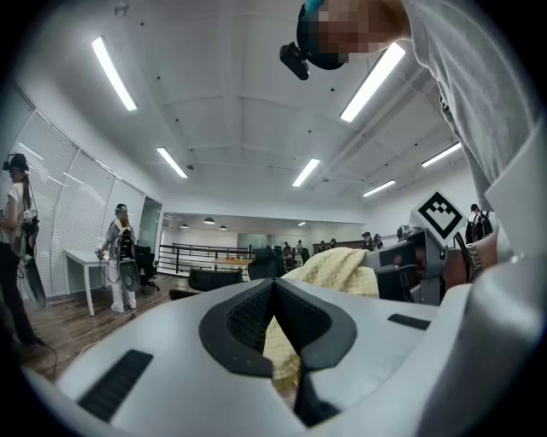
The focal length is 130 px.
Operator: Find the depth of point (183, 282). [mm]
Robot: 3045 millimetres
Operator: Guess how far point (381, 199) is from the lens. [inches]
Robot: 189.9 inches
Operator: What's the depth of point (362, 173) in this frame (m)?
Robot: 3.983 metres
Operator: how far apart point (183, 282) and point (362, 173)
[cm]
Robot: 683.8 centimetres
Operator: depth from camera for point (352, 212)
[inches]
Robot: 219.1 inches
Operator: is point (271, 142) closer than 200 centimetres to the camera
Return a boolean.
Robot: false
